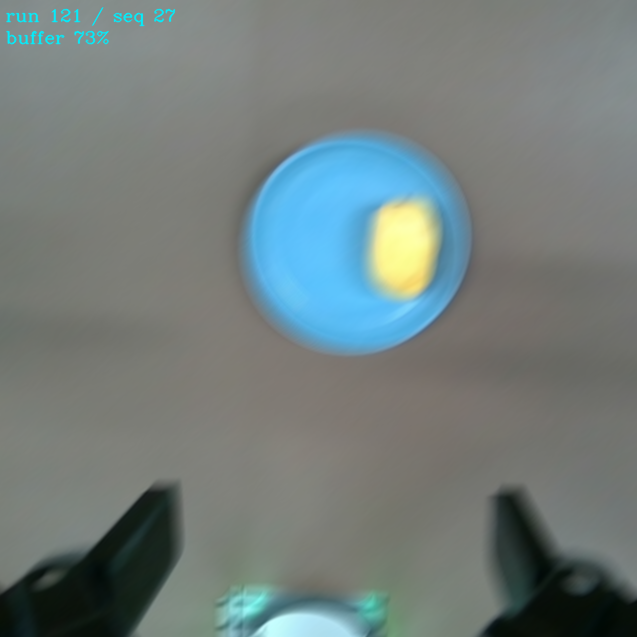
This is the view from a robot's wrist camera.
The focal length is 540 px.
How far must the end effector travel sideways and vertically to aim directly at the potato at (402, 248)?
Move 3.7 centimetres to the right and 7.5 centimetres up.
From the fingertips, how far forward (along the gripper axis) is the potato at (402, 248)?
30.8 centimetres or so.
